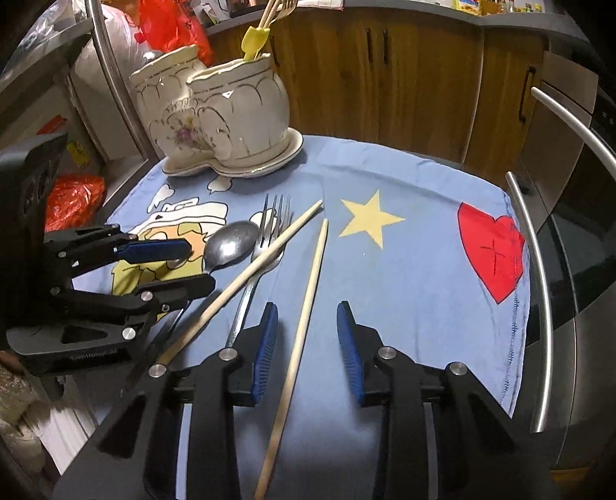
the spoon near (x=231, y=244) physical width	5.1 cm
distance from the white flowered ceramic double holder near (x=231, y=112) to the fork near (x=270, y=219)	9.5 cm
